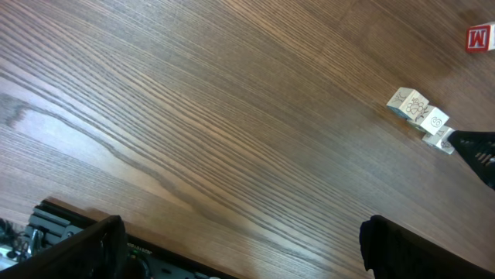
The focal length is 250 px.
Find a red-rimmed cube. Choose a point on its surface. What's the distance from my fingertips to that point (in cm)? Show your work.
Where the fingertips would meet: at (245, 229), depth ≈ 9.5 cm
Red-rimmed cube: at (480, 42), depth ≈ 31.5 cm
Forward = object depth - fingertip depth = 31.5 - 9.5 = 22.0 cm
Right of the fingertips ≈ 29.6 cm
Down from the fingertips ≈ -15.8 cm
Total distance = √(forward² + right² + down²) = √(22.0² + 29.6² + (-15.8)²) = 40.1 cm
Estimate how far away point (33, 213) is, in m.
0.336
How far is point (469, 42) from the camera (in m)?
0.331
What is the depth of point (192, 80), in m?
0.322
